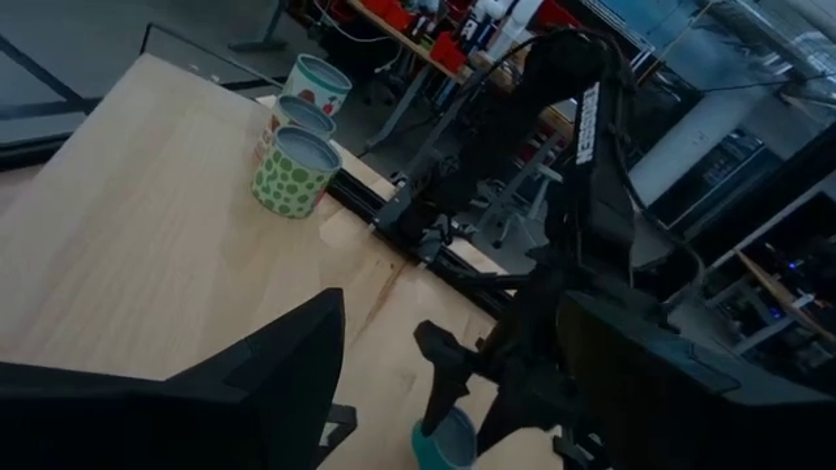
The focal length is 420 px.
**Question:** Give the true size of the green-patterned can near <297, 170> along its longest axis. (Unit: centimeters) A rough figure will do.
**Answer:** It's about 8 centimeters long.

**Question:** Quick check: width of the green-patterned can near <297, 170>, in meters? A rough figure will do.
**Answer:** Looks like 0.06 meters.

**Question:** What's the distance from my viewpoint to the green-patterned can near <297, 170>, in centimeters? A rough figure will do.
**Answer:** About 36 centimeters.

